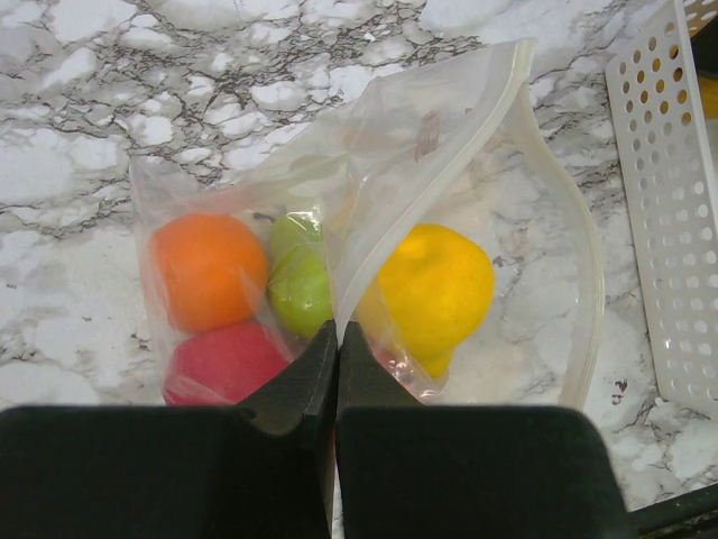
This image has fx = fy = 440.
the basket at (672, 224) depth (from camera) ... 29.8 cm
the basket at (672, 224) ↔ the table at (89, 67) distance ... 42.3 cm
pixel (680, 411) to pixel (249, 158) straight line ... 38.2 cm
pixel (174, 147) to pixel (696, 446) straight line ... 45.5 cm
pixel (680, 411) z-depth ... 34.0 cm
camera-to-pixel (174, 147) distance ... 31.2 cm
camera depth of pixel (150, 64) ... 31.4 cm
